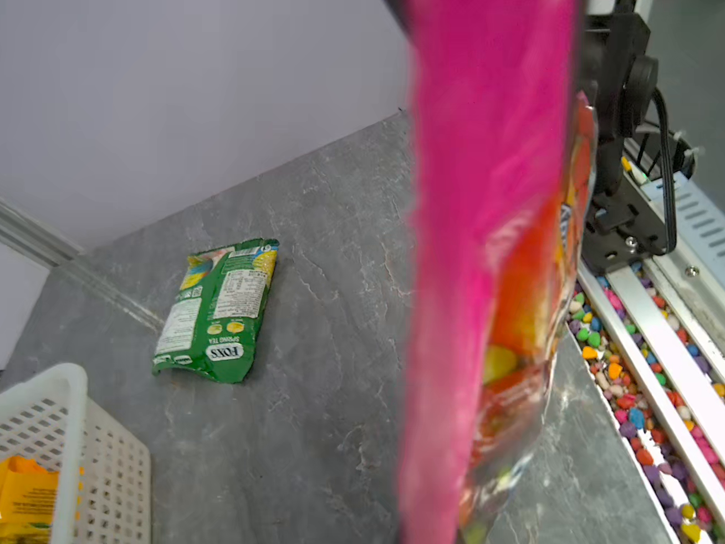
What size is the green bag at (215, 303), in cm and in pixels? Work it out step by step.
Actual size ≈ 15.3 cm
Edges: (200, 373), (229, 245)
Size in pixels = √((229 - 200)² + (373 - 245)²) = 131 px
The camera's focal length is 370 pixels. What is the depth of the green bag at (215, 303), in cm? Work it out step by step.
Distance = focal length × actual size / size in pixels = 370 × 15.3 / 131 = 43.2 cm
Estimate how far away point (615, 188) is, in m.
0.357
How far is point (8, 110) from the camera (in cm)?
48.1
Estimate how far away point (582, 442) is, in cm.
27.2
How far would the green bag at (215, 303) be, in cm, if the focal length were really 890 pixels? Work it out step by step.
Distance = focal length × actual size / size in pixels = 890 × 15.3 / 131 = 103.9 cm
